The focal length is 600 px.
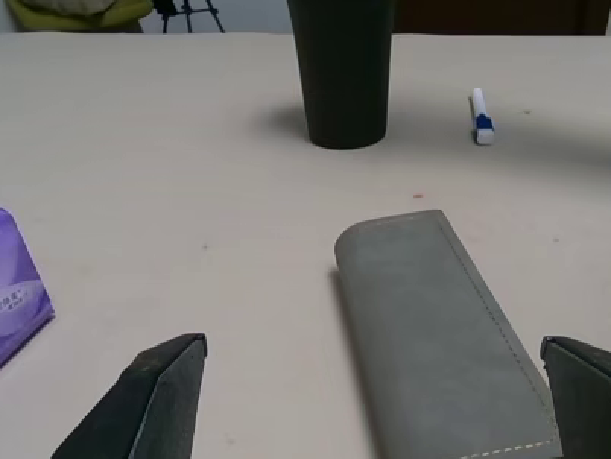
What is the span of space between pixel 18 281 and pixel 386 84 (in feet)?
0.940

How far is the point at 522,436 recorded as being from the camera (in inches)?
6.76

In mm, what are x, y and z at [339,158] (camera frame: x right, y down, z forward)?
(24, -50, 432)

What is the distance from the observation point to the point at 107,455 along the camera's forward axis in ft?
0.255

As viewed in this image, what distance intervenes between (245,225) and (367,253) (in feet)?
0.357

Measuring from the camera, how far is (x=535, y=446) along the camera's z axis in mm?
169

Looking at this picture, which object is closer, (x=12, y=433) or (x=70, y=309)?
(x=12, y=433)

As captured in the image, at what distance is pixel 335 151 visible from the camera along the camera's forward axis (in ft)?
1.457

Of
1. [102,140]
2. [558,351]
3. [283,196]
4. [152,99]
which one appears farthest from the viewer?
[152,99]

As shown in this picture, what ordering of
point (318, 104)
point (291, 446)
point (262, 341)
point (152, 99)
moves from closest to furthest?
point (291, 446), point (262, 341), point (318, 104), point (152, 99)

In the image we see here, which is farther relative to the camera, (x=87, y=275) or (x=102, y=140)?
(x=102, y=140)

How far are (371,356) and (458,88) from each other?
0.381m

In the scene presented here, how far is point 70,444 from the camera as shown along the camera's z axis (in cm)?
8.0

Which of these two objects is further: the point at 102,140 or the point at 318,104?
the point at 102,140

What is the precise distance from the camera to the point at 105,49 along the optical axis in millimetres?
792

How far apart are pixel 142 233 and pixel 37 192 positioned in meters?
0.115

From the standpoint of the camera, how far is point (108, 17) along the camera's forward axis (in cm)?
160.4

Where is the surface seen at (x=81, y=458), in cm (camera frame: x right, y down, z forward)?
(-3.0, 3.0, 7.7)

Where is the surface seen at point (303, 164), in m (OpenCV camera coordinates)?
(-0.001, -0.045, 0.426)

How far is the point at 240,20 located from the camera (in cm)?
239.1

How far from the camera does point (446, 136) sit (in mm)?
451

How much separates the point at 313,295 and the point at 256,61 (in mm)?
449

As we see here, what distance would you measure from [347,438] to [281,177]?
231 millimetres
